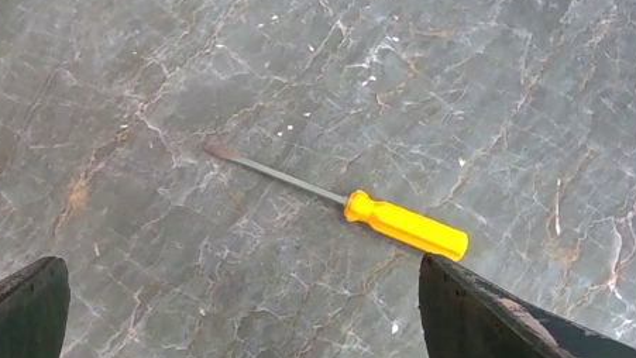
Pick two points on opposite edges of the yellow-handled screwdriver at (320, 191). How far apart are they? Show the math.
True size ~ 15.9 cm
Endpoints: (207, 145), (464, 250)
Size in pixels = sqrt((464 - 207)**2 + (250 - 145)**2) = 278 px
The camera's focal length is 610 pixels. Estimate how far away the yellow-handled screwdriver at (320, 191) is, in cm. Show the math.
Distance = focal length * true size / size in pixels = 610 * 15.9 / 278 = 34.9 cm
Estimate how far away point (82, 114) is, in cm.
38.2
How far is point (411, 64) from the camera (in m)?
0.380
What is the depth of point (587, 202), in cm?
34.9
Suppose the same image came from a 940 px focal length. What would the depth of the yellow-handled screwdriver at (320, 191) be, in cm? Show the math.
Distance = focal length * true size / size in pixels = 940 * 15.9 / 278 = 53.8 cm
